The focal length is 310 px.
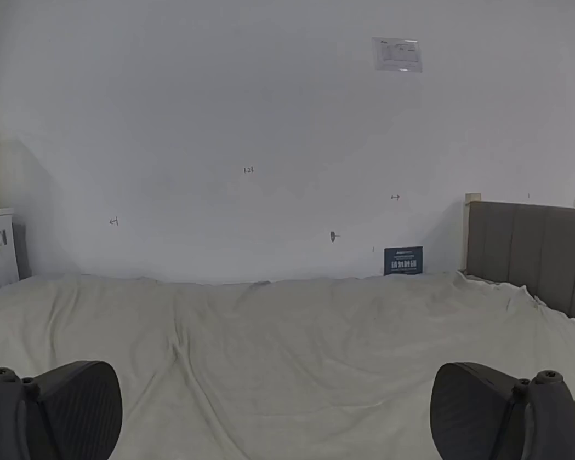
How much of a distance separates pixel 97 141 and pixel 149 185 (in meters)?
0.36

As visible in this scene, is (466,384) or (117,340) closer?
(466,384)

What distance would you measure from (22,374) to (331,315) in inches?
31.29

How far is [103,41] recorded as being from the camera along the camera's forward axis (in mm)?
1176

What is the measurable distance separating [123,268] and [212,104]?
84.5 cm

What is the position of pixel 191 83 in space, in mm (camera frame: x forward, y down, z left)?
(1209, -634, 415)

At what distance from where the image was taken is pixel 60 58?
118.2 cm

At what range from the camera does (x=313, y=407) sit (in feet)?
1.54

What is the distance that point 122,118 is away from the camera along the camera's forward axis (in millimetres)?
1228

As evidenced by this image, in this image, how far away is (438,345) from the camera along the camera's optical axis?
2.028 ft

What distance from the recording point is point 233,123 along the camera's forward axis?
1.23m

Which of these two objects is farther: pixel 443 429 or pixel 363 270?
pixel 363 270

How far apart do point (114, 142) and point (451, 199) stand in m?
1.53

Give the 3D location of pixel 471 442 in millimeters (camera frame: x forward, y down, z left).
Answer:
(66, 62, -54)

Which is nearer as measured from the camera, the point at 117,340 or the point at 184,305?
the point at 117,340

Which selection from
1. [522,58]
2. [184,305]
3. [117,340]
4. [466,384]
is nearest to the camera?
[466,384]

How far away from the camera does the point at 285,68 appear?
119.7 cm

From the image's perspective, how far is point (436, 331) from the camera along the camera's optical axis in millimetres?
690

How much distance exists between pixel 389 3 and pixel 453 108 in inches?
22.64

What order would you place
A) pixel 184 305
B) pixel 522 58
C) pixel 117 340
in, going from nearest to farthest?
pixel 117 340 → pixel 184 305 → pixel 522 58

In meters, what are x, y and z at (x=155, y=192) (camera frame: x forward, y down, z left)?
(1.265, -0.160, 0.572)

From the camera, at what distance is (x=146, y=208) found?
50.14 inches

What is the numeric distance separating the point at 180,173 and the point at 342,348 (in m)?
0.97
